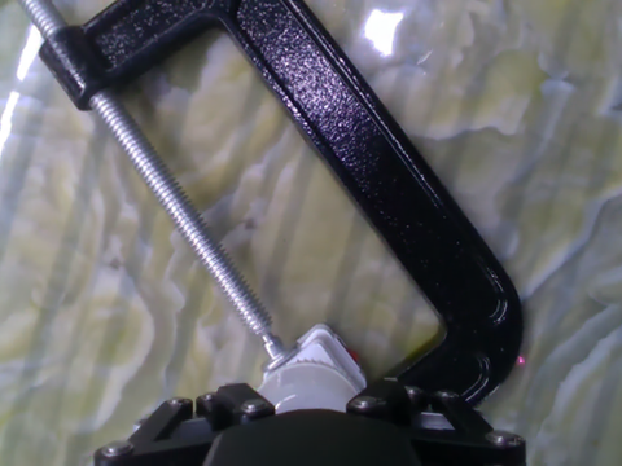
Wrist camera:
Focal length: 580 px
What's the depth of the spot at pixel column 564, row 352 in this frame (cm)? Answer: roughly 32.7cm
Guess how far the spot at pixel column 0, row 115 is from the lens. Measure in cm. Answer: roughly 34.2cm
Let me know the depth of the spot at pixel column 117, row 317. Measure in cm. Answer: roughly 33.9cm
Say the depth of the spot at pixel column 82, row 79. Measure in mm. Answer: roughly 312mm
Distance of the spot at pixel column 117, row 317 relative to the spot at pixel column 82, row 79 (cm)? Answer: roughly 13.3cm
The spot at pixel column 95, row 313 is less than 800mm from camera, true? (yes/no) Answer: yes
